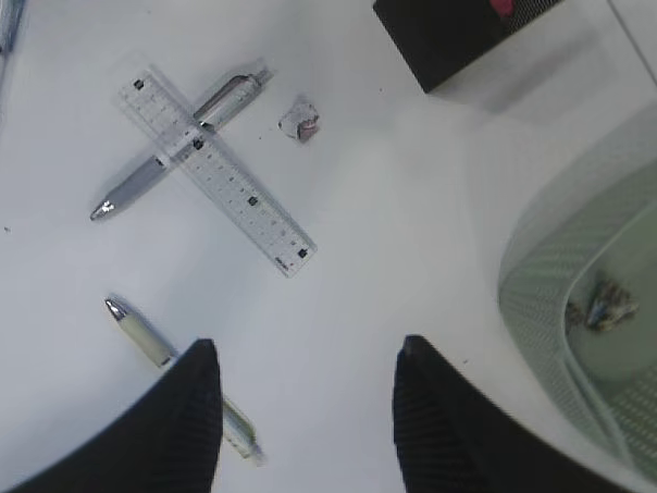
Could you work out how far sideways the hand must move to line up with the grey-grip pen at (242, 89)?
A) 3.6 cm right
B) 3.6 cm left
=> B
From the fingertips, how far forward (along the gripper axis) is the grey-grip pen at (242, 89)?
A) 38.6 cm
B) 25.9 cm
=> B
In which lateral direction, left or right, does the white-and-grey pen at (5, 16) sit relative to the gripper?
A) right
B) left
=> B
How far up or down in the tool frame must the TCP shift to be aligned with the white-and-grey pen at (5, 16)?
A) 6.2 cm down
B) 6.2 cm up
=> B
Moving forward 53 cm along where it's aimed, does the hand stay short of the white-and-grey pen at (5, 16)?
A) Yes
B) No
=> B
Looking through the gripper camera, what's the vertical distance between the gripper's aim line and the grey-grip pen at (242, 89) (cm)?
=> 1.8 cm up.
